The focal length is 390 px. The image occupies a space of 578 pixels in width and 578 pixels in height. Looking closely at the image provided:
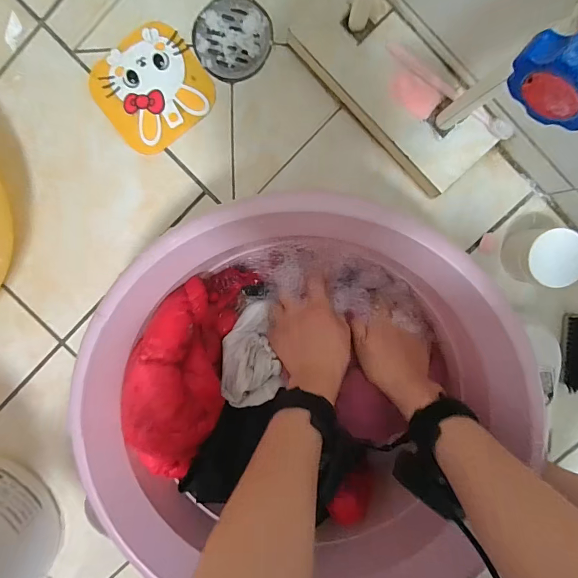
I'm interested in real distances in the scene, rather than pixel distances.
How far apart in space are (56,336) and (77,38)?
0.411m

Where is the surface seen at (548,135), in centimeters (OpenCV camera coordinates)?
(30.4, -18.0, 45.8)

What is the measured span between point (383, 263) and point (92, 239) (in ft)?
1.309

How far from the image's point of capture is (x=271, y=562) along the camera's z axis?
0.791ft

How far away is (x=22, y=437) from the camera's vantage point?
0.591 meters

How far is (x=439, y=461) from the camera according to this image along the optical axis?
0.339m

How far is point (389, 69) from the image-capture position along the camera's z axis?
1.510ft

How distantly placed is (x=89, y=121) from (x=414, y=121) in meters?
0.423

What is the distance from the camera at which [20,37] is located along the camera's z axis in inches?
19.92

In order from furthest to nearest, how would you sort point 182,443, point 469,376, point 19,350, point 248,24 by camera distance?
1. point 19,350
2. point 248,24
3. point 469,376
4. point 182,443

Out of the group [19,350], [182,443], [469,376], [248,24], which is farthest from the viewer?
[19,350]

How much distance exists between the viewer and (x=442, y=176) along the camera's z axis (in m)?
0.476

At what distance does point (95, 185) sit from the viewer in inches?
20.61

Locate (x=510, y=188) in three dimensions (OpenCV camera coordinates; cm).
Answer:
(29.0, -13.2, 51.1)

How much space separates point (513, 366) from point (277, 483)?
242 mm

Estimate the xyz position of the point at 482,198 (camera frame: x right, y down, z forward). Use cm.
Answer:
(25.5, -11.9, 51.4)

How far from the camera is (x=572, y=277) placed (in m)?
0.468

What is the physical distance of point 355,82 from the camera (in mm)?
461

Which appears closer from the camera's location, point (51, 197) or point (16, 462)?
point (51, 197)

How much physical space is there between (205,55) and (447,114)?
0.321 m

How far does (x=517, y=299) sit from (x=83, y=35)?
0.683 meters

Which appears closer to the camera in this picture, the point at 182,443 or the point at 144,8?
the point at 182,443

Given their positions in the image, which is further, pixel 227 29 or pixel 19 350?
pixel 19 350
